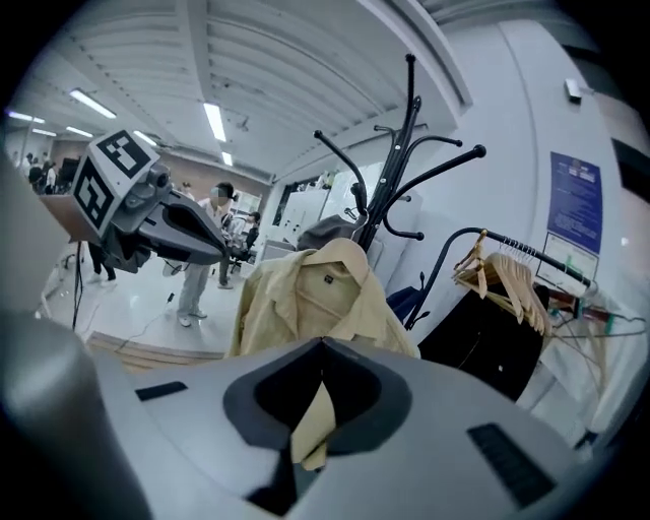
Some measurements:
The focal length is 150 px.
**Question:** What's the depth of the shirt at (310, 294) in this frame? (in cm) No need to be exact. Just the number.
**Answer:** 34

**Question:** How far is the rack at (391, 163) to the shirt at (310, 294)? (in cm) No need to be exact. Just the number.
**Answer:** 35

**Question:** Report the depth value at the rack at (391, 163). (in cm) No need to be exact. Just the number.
**Answer:** 30

**Question:** Can you tell if pixel (459, 294) is more than 100 cm away from the camera?
**Answer:** Nope.

**Question:** What's the distance from my viewpoint to pixel (428, 166)? (in cm) No need to be exact. Just the number.
**Answer:** 82

**Question:** How far away does pixel (297, 147) sit from the point where this was shot? (in cm) No need to be exact. Just the number.
**Answer:** 247

